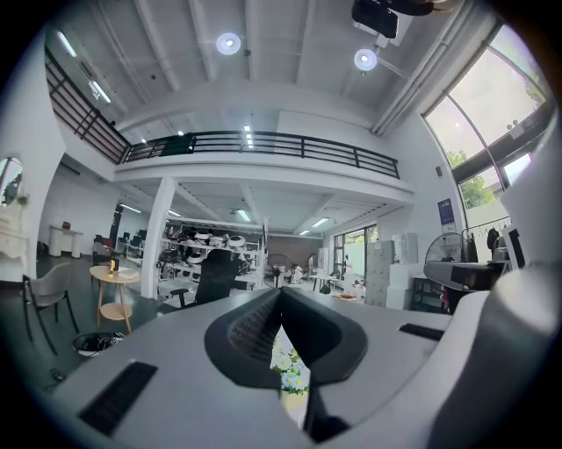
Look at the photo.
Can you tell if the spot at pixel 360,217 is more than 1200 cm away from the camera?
No.
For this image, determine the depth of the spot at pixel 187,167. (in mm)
2611 mm.
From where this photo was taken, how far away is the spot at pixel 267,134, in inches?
125.0 in.
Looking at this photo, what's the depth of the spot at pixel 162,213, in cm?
243.2 cm.
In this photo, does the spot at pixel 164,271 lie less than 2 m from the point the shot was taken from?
No.
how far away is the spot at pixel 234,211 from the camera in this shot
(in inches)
188.3 in.
